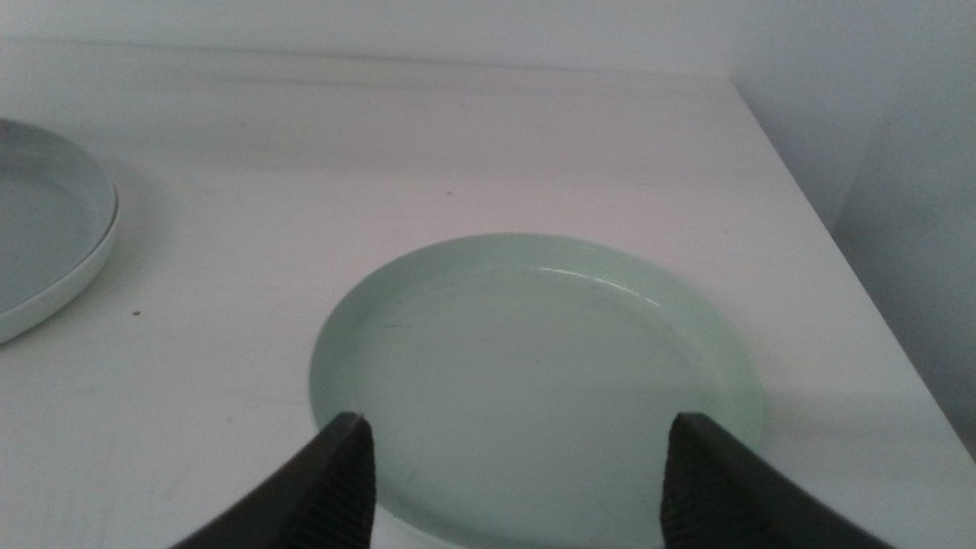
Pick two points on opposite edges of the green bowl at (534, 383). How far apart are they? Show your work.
Actual size ≈ 18.8 cm
Edge pixels: (310, 391), (761, 391)
Apparent size = 761 - 310 = 451 px
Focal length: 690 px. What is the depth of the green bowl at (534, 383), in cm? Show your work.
Distance from the camera = focal length · actual size / apparent size = 690 · 18.8 / 451 = 28.8 cm
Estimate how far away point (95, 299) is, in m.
0.34
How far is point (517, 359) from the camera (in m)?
0.32
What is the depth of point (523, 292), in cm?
35.7
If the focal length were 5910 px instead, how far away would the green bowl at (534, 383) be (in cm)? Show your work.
Distance from the camera = focal length · actual size / apparent size = 5910 · 18.8 / 451 = 246.4 cm
